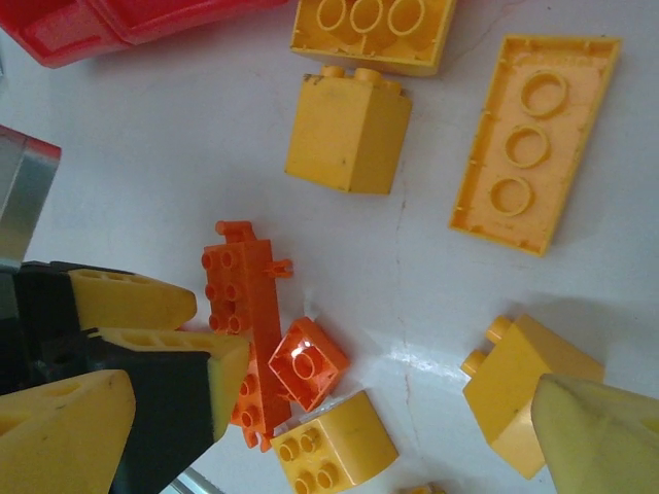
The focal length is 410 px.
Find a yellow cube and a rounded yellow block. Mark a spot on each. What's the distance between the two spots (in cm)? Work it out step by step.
Yellow cube: pixel (347, 132), depth ≈ 14.1 cm
Rounded yellow block: pixel (335, 448), depth ≈ 17.1 cm
Offset in the image plane ≈ 12.5 cm
Depth offset = 17.1 - 14.1 = 3.0 cm
Distance = sqrt(offset in the image plane^2 + depth offset^2) = sqrt(12.5^2 + 3.0^2) = 12.9 cm
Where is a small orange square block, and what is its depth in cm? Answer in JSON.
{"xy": [307, 362], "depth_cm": 19.1}
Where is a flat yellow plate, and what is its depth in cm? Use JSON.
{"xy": [535, 144], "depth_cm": 12.5}
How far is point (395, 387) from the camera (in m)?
0.173
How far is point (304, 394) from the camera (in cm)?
18.9
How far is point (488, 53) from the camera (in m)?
0.140
